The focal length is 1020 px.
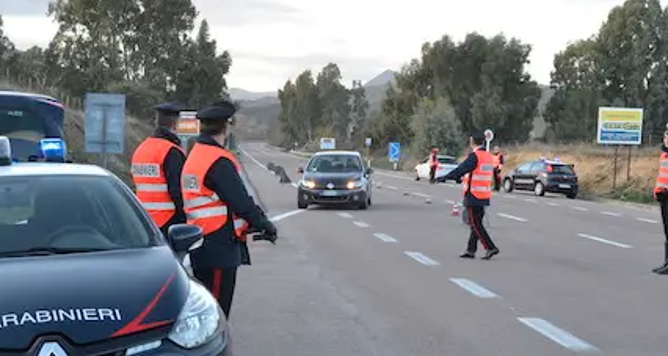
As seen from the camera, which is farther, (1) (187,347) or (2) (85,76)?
(2) (85,76)

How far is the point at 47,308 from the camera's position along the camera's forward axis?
4.20m

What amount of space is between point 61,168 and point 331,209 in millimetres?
21199

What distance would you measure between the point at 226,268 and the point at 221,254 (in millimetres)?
105

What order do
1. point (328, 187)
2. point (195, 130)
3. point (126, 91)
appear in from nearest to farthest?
point (328, 187), point (195, 130), point (126, 91)

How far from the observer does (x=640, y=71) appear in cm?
8048

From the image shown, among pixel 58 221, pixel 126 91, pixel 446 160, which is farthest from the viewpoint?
pixel 126 91

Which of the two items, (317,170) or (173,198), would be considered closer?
(173,198)

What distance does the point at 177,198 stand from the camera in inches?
304

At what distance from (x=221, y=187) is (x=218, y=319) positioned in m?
1.75

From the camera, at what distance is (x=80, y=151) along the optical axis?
4497cm

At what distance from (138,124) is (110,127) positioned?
5797 centimetres

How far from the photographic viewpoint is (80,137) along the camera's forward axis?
2006 inches

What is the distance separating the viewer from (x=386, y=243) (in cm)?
1721

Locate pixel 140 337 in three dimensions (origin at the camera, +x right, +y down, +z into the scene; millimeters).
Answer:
(-806, 666, 4209)

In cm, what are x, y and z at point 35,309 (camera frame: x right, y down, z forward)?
(-124, 55, 418)

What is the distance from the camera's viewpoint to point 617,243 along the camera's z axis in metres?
18.3

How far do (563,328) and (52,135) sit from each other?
599 centimetres

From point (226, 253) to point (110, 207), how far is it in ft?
3.29

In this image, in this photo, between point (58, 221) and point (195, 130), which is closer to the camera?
point (58, 221)

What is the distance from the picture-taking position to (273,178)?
54.1 meters

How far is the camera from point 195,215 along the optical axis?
21.3 ft

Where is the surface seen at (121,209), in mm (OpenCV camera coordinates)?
(-1212, 179, 5772)
